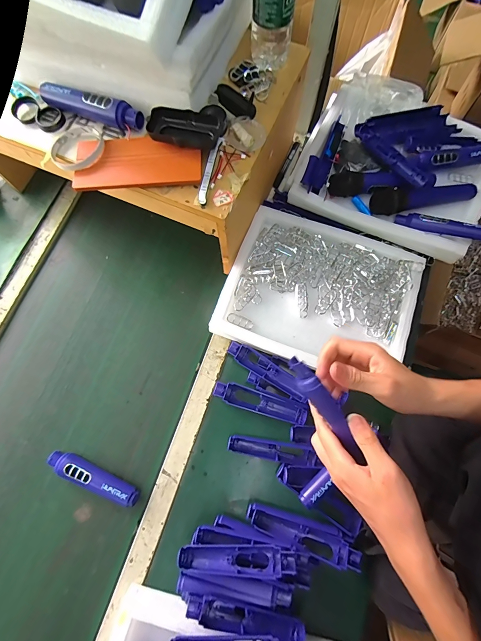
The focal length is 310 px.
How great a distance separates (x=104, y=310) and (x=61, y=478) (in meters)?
0.315

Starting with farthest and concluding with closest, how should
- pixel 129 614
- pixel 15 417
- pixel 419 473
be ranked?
pixel 15 417
pixel 129 614
pixel 419 473

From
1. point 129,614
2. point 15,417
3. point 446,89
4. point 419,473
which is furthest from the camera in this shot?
point 446,89

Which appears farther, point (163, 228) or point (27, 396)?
point (163, 228)

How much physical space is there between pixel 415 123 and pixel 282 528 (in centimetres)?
80.9

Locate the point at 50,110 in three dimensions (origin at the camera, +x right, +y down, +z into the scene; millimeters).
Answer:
(-316, -350, 512)

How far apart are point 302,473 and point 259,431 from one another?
0.333 ft

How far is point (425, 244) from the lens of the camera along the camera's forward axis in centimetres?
59.0

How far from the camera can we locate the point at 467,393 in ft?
1.054

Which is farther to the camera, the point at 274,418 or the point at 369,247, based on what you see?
the point at 369,247

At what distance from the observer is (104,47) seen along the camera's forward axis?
0.399 meters

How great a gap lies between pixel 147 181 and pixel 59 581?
25.99 inches

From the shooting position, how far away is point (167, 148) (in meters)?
0.475

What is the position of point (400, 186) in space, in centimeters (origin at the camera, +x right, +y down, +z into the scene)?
(30.5, -25.5, 58.8)

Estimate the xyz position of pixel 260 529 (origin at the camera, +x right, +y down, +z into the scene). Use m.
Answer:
(0.033, 0.343, 0.504)

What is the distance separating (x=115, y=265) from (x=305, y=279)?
41.1cm

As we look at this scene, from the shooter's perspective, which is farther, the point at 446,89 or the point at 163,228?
the point at 446,89

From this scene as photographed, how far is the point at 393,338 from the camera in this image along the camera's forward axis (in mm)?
572

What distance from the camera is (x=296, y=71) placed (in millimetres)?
539

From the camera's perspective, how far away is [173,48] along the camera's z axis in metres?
0.397

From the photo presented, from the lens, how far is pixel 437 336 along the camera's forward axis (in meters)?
0.825

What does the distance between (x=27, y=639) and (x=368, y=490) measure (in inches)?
23.12

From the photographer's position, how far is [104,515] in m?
0.539
